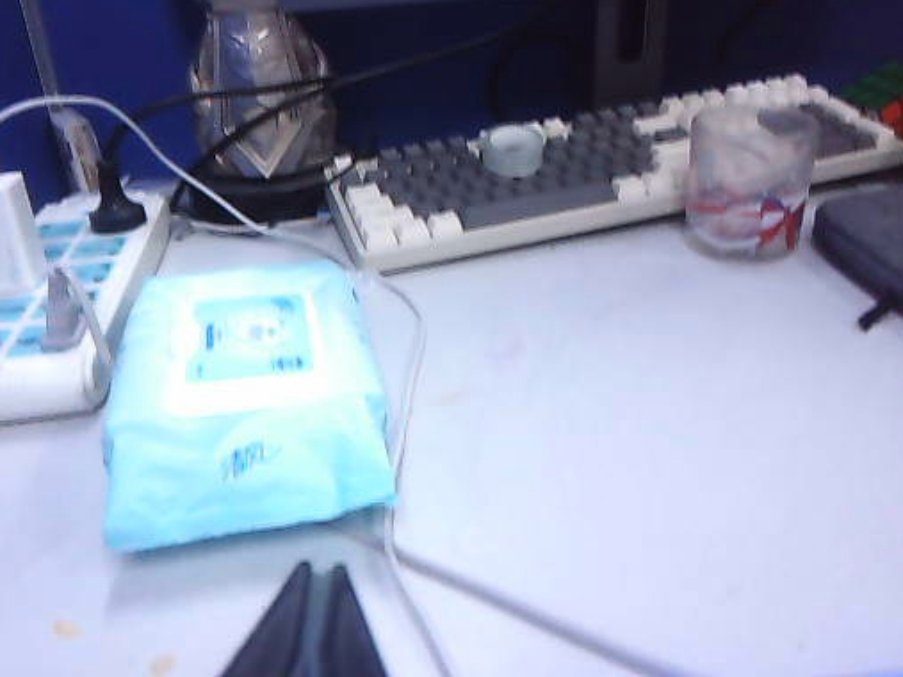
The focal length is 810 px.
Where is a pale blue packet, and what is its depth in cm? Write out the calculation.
Location: (252, 399)
Opposite edges: (106, 417), (384, 388)
Size in the image = sqrt((384 - 106)**2 + (417 - 388)**2) = 280 px
True size ~ 12.0 cm
Depth = focal length * true size / size in the image = 810 * 12.0 / 280 = 34.7 cm
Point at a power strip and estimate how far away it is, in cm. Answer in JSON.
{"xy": [31, 312], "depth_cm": 46.9}
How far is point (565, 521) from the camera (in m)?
0.342
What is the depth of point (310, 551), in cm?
33.8
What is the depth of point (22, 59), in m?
0.698
